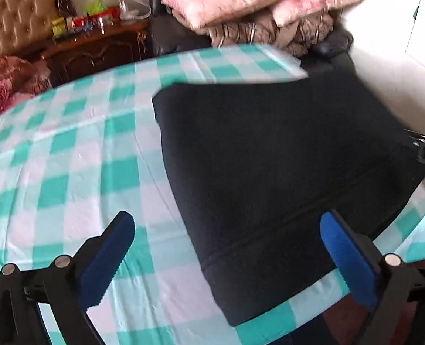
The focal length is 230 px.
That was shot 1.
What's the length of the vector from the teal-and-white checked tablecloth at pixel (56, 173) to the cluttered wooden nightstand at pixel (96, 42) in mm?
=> 871 millimetres
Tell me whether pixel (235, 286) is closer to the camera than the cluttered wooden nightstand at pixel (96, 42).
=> Yes
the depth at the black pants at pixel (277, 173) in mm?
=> 259 millimetres
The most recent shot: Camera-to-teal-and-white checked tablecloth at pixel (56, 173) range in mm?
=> 304 millimetres
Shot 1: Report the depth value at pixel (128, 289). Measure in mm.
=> 208 millimetres
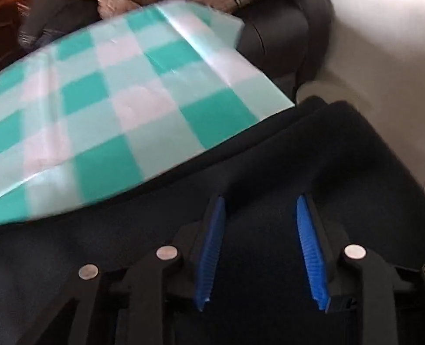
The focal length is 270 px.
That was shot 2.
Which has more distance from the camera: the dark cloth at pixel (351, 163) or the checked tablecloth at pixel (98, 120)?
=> The checked tablecloth
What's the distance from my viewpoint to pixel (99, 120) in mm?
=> 253 millimetres
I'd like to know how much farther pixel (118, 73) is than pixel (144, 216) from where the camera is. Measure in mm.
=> 116 millimetres
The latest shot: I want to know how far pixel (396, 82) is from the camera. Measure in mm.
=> 720 millimetres
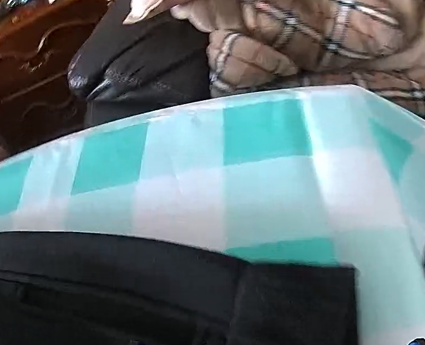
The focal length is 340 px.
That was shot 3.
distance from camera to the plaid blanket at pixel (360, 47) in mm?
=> 376 millimetres
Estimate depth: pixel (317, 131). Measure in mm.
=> 225 millimetres
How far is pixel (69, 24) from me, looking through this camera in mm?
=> 746 millimetres
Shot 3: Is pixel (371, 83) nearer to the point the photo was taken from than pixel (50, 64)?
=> Yes
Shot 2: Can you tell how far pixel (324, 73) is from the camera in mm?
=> 931 millimetres
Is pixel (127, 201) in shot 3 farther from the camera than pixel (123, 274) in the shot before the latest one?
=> Yes
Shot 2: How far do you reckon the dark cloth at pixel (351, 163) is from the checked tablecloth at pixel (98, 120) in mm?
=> 235 millimetres
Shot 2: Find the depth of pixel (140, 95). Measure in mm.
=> 268 millimetres
